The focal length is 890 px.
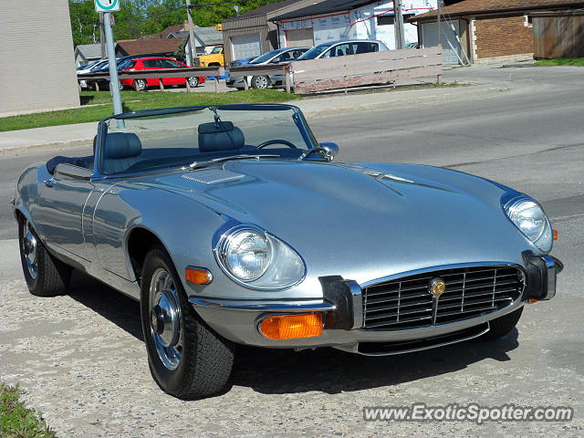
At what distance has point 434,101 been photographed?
23.2 meters

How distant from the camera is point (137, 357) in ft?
16.0

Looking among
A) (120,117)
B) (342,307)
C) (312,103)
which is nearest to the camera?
(342,307)

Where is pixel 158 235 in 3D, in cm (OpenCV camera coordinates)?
(-63, 8, 415)

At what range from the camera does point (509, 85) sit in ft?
86.6

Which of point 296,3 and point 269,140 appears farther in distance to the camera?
point 296,3

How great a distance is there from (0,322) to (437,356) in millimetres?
2891

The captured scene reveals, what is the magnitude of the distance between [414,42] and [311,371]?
49959mm

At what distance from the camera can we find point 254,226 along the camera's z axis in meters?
3.96

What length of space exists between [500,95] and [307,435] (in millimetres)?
21553

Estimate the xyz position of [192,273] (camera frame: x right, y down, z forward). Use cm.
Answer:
(-44, 24, 390)

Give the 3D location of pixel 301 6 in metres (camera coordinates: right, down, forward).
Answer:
(0.63, -13.90, 58.12)

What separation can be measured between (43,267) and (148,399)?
234 centimetres

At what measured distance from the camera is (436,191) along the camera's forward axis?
464 centimetres

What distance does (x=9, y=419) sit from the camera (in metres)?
3.87

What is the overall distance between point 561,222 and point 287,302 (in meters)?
4.85

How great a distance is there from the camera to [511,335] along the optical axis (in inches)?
195

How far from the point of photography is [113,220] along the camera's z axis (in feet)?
15.4

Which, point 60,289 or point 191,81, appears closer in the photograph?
point 60,289

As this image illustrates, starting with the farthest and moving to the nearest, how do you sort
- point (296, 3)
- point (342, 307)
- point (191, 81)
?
point (296, 3), point (191, 81), point (342, 307)

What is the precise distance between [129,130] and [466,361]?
2528 millimetres

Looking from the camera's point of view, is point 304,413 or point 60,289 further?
point 60,289

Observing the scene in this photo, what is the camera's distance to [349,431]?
12.1 ft
